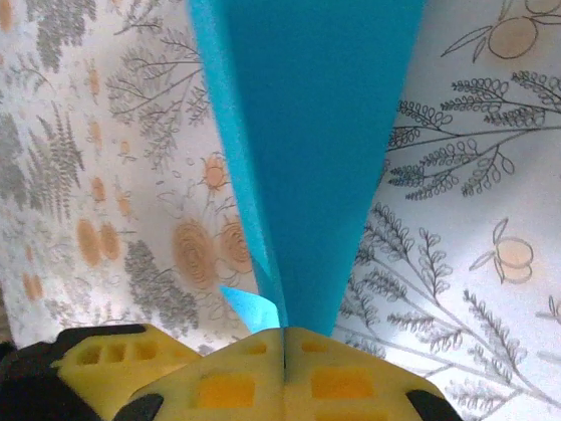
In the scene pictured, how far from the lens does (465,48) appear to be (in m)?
0.112

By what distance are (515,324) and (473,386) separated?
0.092ft

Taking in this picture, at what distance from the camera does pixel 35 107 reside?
34.7 centimetres

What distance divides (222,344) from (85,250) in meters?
0.174

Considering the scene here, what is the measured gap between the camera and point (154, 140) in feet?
0.750

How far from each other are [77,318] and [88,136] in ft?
0.616

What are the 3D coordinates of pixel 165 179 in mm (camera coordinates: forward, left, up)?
(229, 68, 18)

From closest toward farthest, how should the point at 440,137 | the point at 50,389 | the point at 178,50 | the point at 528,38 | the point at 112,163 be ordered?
the point at 528,38
the point at 440,137
the point at 50,389
the point at 178,50
the point at 112,163

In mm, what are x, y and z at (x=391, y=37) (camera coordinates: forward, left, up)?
(115, -33, 52)

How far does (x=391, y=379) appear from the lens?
0.220 feet

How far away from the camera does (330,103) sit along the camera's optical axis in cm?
12.0

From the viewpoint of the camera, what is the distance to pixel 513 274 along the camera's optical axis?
0.116m

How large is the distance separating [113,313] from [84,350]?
0.487 ft

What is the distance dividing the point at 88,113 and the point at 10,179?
236 mm

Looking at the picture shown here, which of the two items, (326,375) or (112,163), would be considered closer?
(326,375)

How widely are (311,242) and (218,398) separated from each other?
6.7cm

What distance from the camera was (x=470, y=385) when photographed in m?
0.131

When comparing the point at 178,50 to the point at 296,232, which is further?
the point at 178,50

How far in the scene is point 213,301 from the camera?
0.723 ft

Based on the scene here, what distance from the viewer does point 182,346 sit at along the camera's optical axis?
0.181 meters

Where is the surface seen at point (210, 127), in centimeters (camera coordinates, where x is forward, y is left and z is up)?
(19.3, 3.5, 4.1)

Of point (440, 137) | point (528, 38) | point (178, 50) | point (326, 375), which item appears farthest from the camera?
point (178, 50)
